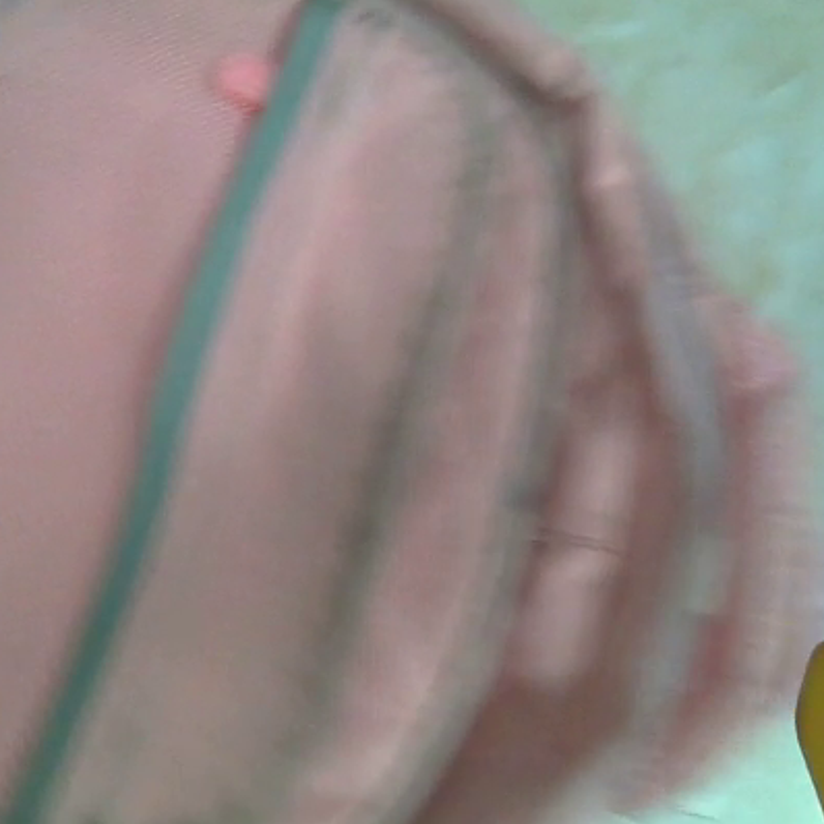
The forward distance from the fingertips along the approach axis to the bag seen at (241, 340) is 117 mm.
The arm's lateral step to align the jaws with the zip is 21 mm left.
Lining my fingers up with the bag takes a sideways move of 38 mm left.
